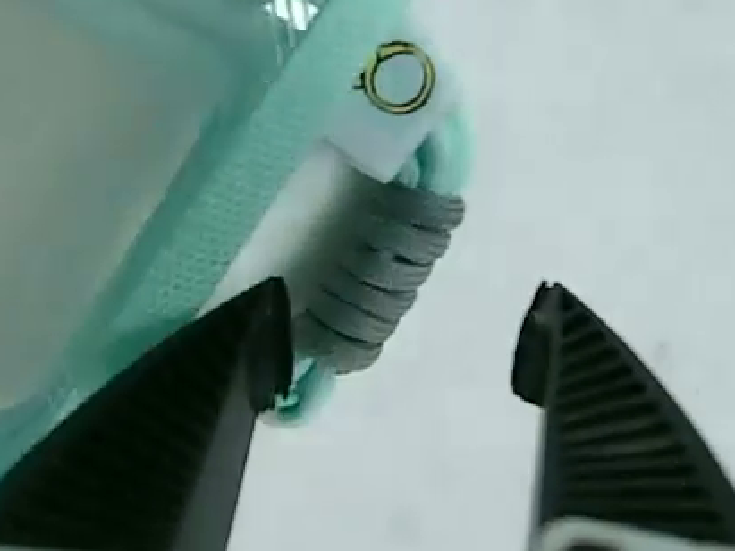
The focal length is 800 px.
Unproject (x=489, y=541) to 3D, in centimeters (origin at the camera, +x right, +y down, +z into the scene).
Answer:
(2.7, 5.9, 18.7)

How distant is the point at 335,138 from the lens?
0.464 ft

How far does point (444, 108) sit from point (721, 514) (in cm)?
8.3

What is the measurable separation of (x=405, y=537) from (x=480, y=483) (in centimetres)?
2.0

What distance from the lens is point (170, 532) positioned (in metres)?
0.087

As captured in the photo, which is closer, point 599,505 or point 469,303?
point 599,505

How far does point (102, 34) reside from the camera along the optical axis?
0.130m

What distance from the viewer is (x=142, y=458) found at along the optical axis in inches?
3.76

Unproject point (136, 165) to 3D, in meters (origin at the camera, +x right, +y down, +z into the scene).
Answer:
(-0.041, -0.019, 0.140)

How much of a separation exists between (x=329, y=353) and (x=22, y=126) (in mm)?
65

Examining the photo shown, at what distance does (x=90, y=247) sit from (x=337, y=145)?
0.048m

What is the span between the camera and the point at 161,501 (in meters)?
0.091

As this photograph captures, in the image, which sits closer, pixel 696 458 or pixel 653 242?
pixel 696 458

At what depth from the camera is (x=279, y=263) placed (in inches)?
6.05

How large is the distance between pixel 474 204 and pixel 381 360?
0.036 metres

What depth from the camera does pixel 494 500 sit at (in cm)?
18.2

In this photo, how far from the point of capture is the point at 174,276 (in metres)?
0.124

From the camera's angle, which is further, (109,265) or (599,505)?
(109,265)

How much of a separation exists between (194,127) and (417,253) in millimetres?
46

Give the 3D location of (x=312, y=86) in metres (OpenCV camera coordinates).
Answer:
(-0.008, -0.028, 0.118)

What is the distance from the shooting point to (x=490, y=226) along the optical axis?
0.158 meters
